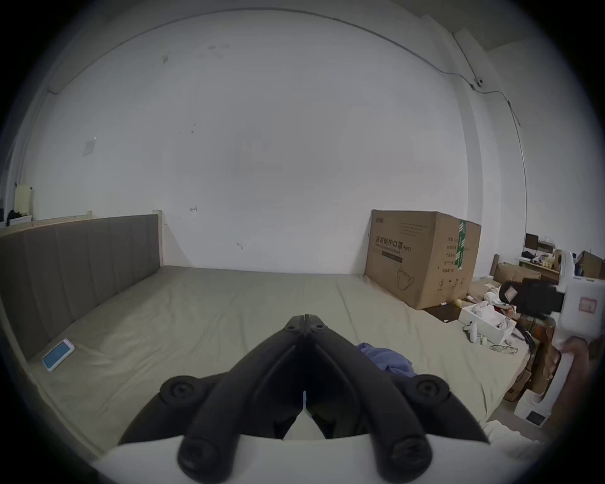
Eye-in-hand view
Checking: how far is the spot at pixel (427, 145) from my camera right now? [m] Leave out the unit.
1.271
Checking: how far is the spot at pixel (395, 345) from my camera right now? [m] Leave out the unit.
0.499
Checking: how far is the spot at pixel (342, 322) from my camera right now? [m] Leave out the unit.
0.645
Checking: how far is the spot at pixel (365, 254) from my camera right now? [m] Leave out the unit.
1.323
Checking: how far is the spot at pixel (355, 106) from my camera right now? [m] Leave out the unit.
1.103
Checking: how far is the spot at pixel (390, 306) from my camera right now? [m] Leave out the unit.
0.794
